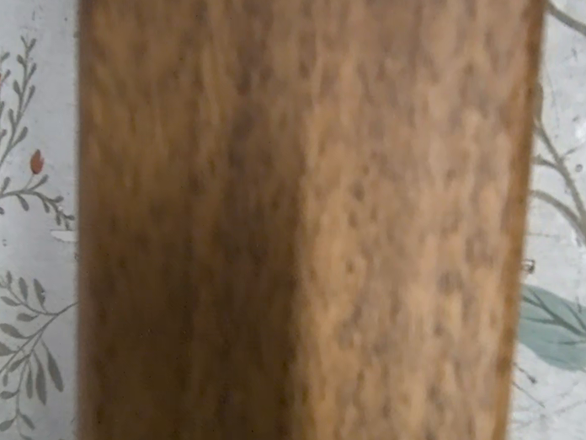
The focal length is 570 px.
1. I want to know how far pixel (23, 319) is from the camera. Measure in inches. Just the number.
6.6
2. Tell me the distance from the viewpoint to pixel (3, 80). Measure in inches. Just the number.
6.6
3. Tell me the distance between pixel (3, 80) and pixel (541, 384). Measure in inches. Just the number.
6.3
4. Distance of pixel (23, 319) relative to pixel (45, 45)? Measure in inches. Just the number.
2.9
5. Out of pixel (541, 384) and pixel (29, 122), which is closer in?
pixel (541, 384)
